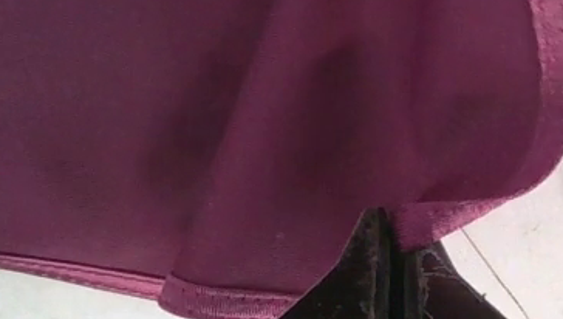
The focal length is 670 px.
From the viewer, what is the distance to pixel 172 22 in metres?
0.16

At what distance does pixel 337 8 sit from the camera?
0.15 meters

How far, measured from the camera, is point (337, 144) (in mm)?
166

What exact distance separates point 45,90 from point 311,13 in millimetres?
64

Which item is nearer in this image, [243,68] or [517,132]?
[517,132]

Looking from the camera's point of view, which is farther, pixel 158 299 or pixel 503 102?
pixel 158 299

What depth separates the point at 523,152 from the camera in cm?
13.8

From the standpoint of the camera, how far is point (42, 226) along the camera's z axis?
180 millimetres

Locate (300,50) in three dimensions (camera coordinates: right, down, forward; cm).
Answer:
(0.5, -2.6, 15.7)

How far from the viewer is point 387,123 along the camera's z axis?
0.530 ft

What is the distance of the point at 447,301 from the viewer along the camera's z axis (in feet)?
0.30

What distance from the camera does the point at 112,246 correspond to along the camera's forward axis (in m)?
0.18

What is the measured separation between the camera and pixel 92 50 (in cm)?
16.2

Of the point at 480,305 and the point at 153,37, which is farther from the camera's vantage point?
the point at 153,37

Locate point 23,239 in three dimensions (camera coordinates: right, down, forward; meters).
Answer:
(-0.063, 0.020, 0.181)

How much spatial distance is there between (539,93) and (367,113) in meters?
0.04

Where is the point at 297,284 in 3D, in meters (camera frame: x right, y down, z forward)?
(0.005, 0.033, 0.180)

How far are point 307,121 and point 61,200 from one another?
64 millimetres

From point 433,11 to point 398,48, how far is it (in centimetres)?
1.3

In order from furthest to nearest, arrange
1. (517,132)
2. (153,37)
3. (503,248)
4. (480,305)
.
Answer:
(503,248), (153,37), (517,132), (480,305)

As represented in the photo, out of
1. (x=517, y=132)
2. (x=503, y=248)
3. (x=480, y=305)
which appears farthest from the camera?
(x=503, y=248)

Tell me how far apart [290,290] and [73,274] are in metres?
0.06

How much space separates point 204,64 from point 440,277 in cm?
8.5
